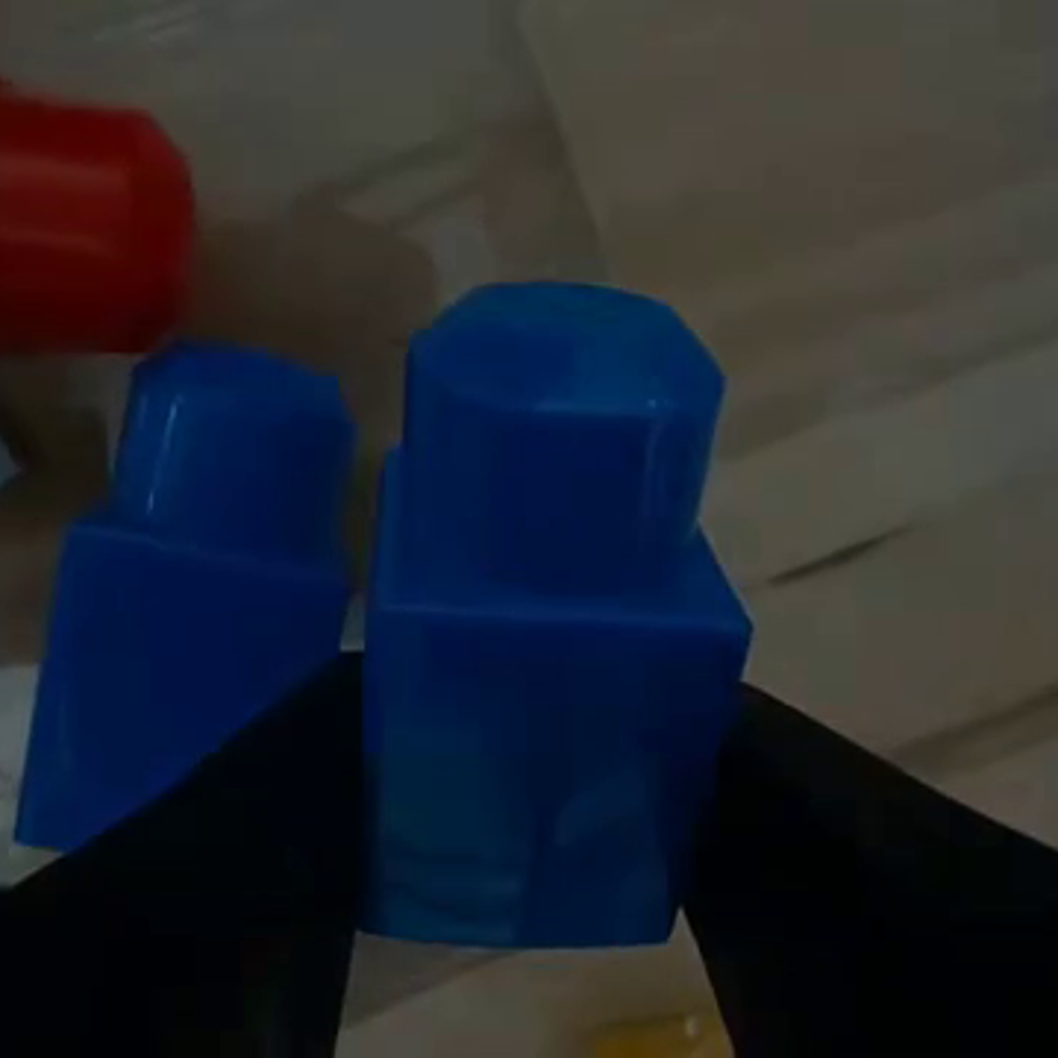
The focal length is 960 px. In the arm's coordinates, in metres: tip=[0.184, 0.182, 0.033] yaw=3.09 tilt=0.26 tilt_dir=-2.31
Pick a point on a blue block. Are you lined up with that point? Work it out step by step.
Blue block: at (536, 621)
Spot straight below the gripper: (526, 703)
Error right in the picture ≈ -0.007 m
Error up in the picture ≈ 0.017 m
Picture right, in the arm's axes = (cos(yaw), sin(yaw)) = (cos(3.09), sin(3.09)) = (-0.999, 0.052)
Picture up, in the arm's axes = (-sin(yaw), cos(yaw)) = (-0.052, -0.999)
Move = error right × picture right + error up × picture up = -0.007 × (-0.999, 0.052) + 0.017 × (-0.052, -0.999) = (0.006, -0.017) m
Goal = tip + move = (0.184, 0.182) + (0.006, -0.017) = (0.190, 0.165) m
Distance to move = √(0.006² + (-0.017)²) = 0.018 m
Lined up (within 0.02 m)? 0.018 < 0.02, so yes
